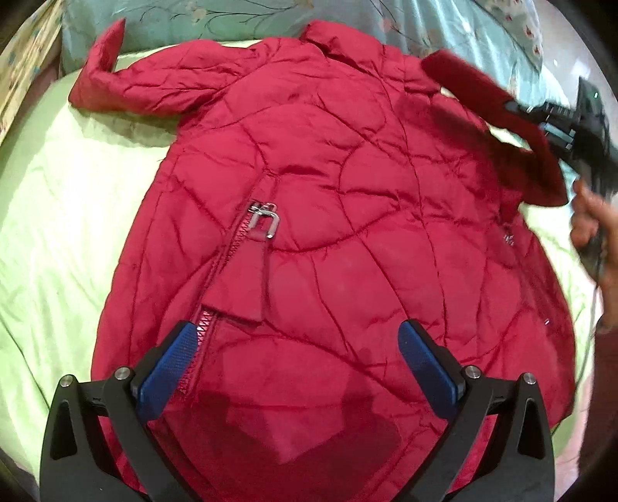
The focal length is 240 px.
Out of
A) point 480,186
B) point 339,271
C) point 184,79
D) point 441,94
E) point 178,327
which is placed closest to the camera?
point 178,327

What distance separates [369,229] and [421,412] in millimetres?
137

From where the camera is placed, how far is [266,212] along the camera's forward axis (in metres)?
0.157

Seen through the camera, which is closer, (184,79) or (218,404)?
(218,404)

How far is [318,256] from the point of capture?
15.0 centimetres

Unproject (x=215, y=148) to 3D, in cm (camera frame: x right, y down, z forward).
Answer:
(-6.7, -8.5, 17.3)

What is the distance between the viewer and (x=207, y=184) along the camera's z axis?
0.159 m

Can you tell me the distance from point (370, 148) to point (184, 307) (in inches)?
7.69

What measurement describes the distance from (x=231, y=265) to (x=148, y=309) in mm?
54

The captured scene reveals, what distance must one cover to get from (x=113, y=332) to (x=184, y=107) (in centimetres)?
20.6

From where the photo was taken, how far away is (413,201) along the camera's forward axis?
19.4 centimetres

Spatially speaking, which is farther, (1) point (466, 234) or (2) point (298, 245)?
(1) point (466, 234)

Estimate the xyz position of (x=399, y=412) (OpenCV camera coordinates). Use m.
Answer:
(0.063, 0.099, 0.114)

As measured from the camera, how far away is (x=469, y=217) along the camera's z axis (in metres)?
0.210

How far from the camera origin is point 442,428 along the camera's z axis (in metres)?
0.108

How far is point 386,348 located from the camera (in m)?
0.132

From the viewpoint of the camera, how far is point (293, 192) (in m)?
0.170
